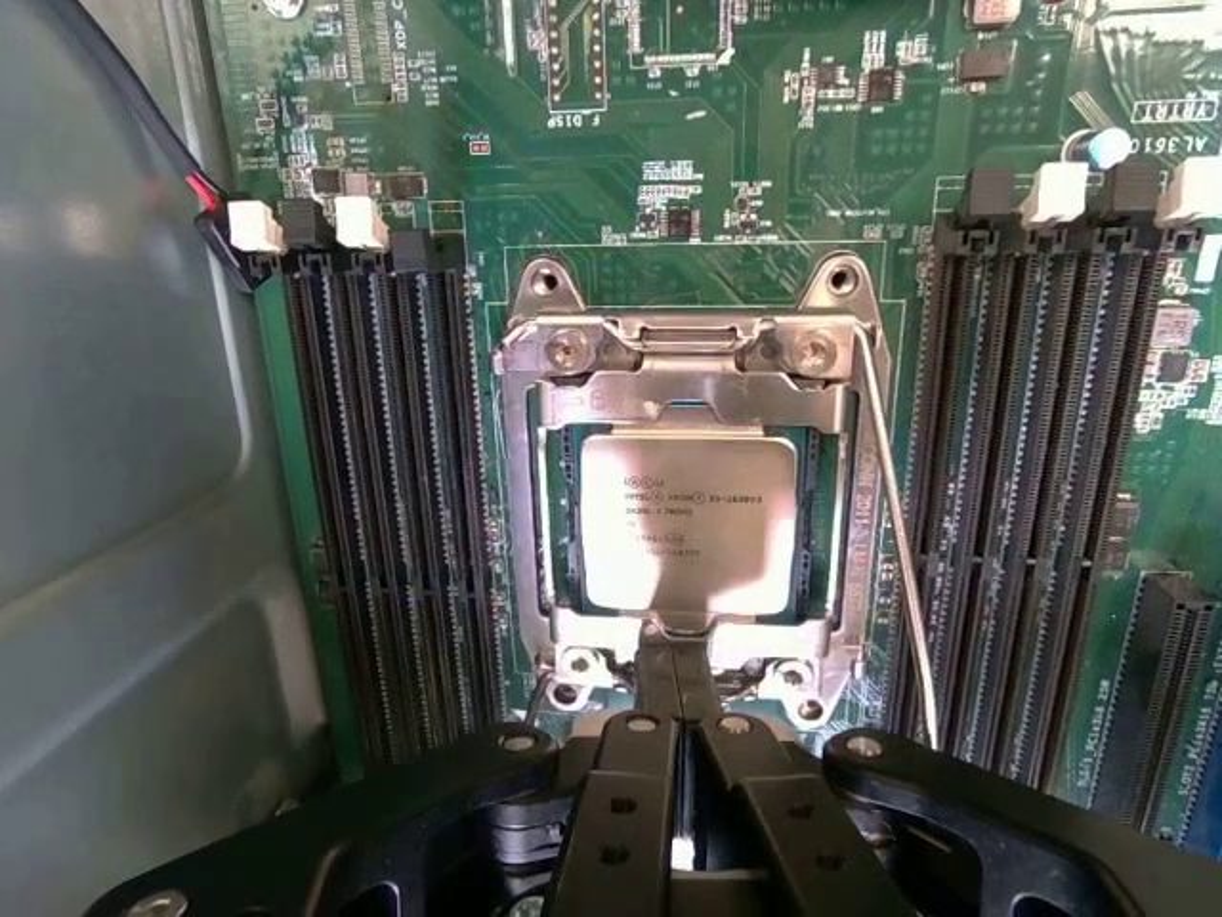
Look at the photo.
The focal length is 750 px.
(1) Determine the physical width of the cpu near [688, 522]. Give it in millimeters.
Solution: The real-world width of the cpu near [688, 522] is close to 43 millimeters.
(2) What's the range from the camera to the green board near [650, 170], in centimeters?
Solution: In camera coordinates, the green board near [650, 170] has a depth of 13.8 centimeters.
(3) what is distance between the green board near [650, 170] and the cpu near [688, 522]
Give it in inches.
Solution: A straight line from the green board near [650, 170] to the cpu near [688, 522] would be 2.6 inches long.
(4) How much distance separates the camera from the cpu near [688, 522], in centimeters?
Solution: From the lens, the cpu near [688, 522] is about 15.1 centimeters away.
